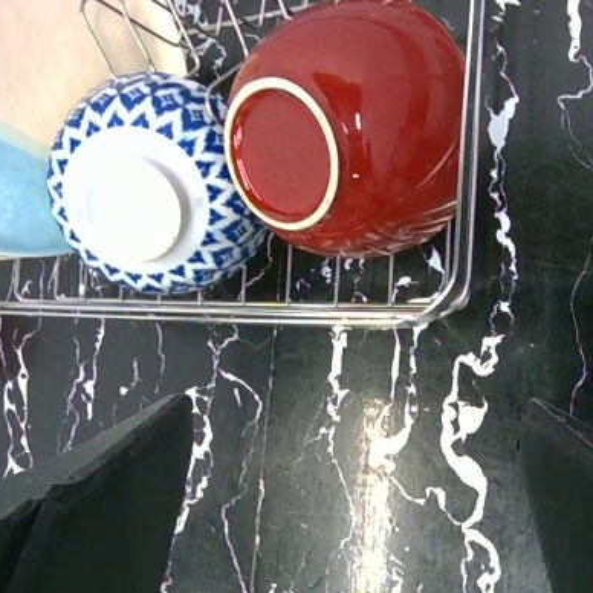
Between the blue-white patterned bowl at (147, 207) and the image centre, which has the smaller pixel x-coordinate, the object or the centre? The object.
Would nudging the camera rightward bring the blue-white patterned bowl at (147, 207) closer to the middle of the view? No.
